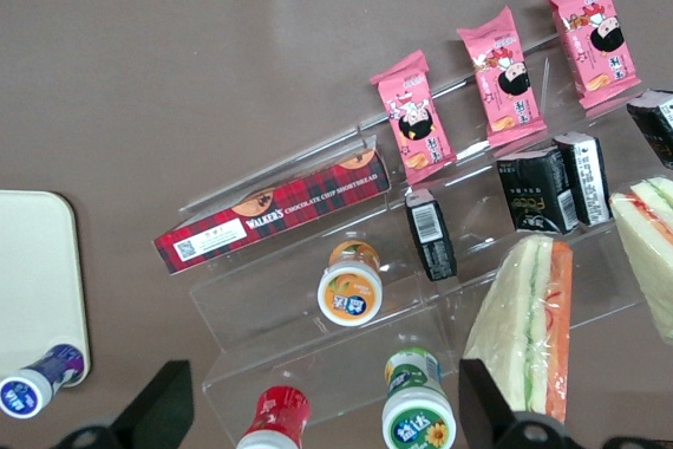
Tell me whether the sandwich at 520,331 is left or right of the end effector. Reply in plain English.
That's right.
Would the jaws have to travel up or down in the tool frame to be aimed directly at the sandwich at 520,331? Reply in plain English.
Move the gripper down.
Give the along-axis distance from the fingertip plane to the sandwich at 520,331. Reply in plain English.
Around 18 cm to go.
